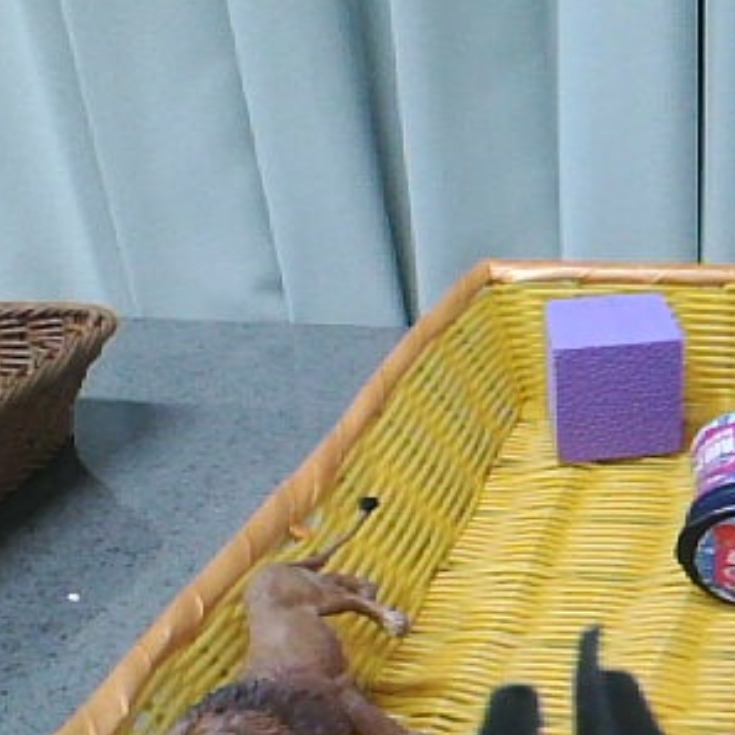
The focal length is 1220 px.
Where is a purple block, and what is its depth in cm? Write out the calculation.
Location: (614, 345)
Endpoints: (612, 295), (617, 456)
Apparent size = √((617 − 612)² + (456 − 295)²) = 161 px
True size ≈ 7.8 cm
Distance = focal length × true size / apparent size = 1220 × 7.8 / 161 = 59.1 cm
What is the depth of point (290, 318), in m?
0.83
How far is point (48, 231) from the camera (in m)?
0.86
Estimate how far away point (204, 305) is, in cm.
84.1
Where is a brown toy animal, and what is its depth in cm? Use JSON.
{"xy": [290, 713], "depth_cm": 35.6}
